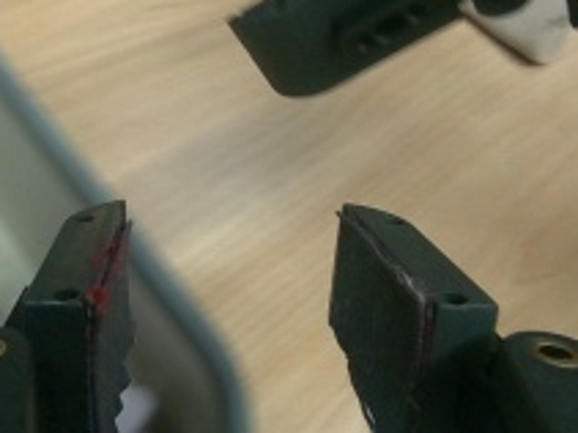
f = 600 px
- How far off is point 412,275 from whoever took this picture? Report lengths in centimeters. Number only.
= 8.3
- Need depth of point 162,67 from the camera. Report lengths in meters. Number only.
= 0.296
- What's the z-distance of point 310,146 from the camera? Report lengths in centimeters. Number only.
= 29.7
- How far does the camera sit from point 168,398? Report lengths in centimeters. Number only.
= 15.6
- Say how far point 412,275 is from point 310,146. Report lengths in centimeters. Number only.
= 21.8
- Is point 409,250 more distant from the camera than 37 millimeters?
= Yep.
